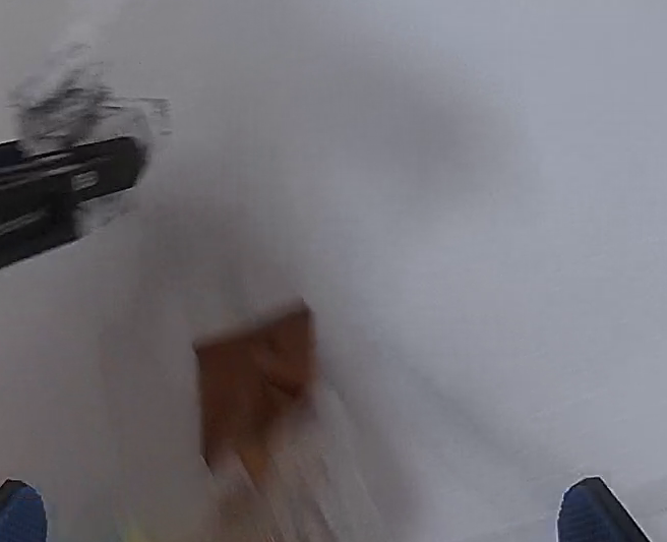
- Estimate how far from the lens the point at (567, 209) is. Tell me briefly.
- Roughly 21.6 centimeters.
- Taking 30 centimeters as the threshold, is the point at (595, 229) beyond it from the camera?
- Nope
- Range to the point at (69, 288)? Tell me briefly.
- About 26.5 centimeters.
